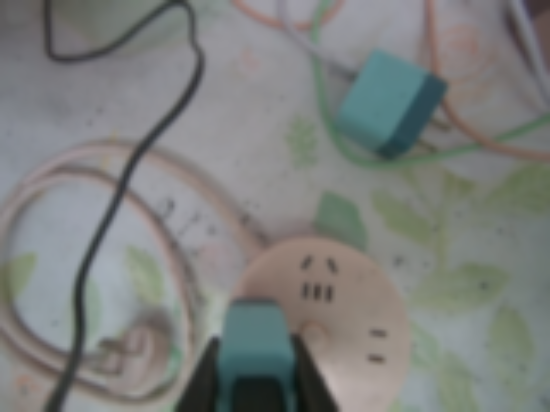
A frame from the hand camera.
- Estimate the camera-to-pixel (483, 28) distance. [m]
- 0.164 metres
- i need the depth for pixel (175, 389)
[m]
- 0.147 metres
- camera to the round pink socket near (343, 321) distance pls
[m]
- 0.113 metres
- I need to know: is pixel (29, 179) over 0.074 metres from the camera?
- yes
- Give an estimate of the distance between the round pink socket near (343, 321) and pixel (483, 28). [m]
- 0.192 metres
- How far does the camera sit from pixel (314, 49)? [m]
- 0.151 metres
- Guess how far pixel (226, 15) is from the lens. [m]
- 0.167 metres
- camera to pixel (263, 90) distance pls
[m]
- 0.163 metres
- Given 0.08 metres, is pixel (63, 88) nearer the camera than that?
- no
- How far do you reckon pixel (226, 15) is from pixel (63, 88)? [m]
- 0.132 metres
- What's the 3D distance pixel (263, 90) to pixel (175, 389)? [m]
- 0.201 metres
